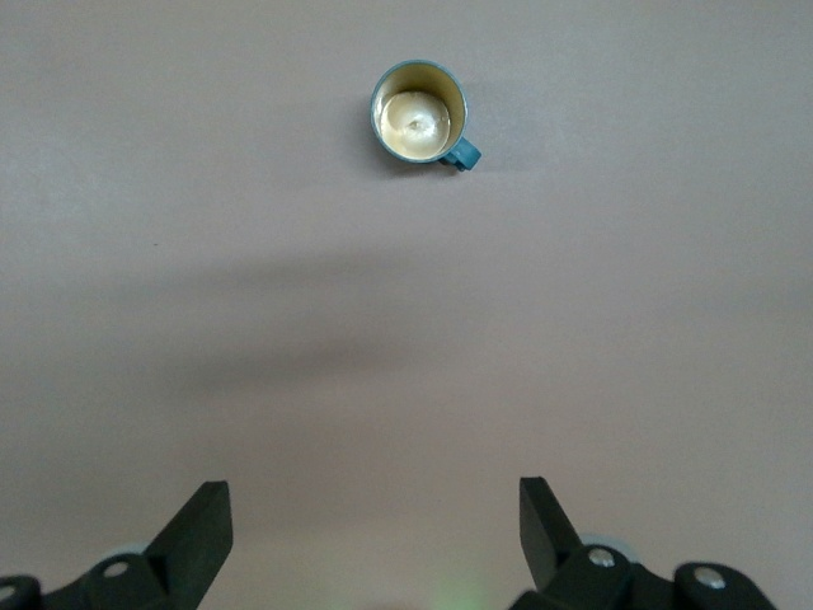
What horizontal-and-vertical displacement aligns the gripper with the cup?
(A) right: 1.0 in, up: 8.6 in
(B) right: 1.0 in, down: 8.6 in
(C) left: 1.0 in, up: 8.6 in
(D) left: 1.0 in, down: 8.6 in
=> (A) right: 1.0 in, up: 8.6 in
how far away is the cup from the camera in this shot
(A) 41.9 in
(B) 89.7 in
(C) 191.8 in
(D) 19.6 in
=> (D) 19.6 in
